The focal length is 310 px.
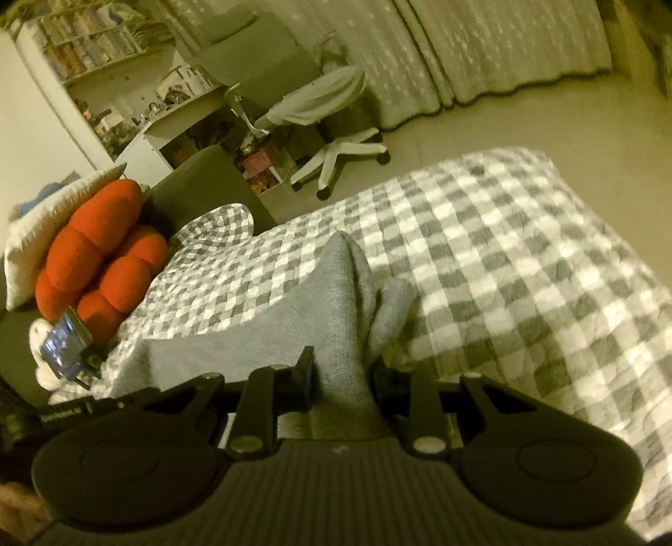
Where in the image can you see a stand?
[65,342]

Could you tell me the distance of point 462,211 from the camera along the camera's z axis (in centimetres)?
25.2

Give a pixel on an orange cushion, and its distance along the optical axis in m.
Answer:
(97, 259), 0.497 m

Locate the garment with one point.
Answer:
(294, 319)

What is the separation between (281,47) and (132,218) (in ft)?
4.33

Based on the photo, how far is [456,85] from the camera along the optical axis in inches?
54.05

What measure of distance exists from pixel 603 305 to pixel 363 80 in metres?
1.41

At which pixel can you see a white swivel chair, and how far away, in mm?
(316, 98), 1115 mm

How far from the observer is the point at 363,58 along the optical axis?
1.40 metres

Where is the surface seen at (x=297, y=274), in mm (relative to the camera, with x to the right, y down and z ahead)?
(-40, -4, 310)

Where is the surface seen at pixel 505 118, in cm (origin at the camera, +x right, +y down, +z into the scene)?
(80.3, -76.8, 119.4)

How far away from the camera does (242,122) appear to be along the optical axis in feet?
5.80

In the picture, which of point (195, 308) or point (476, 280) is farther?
point (195, 308)

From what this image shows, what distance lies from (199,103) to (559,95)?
6.090 feet

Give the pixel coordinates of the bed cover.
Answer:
[524,261]

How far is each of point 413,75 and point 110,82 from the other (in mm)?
1733

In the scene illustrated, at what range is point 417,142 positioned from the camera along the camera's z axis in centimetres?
139.7

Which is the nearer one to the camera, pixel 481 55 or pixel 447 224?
pixel 447 224

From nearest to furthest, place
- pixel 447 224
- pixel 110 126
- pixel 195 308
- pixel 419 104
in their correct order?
pixel 447 224
pixel 195 308
pixel 110 126
pixel 419 104

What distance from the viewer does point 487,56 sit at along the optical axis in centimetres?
120.8

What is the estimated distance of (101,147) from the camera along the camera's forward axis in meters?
1.02

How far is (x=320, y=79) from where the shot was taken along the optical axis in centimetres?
119.7
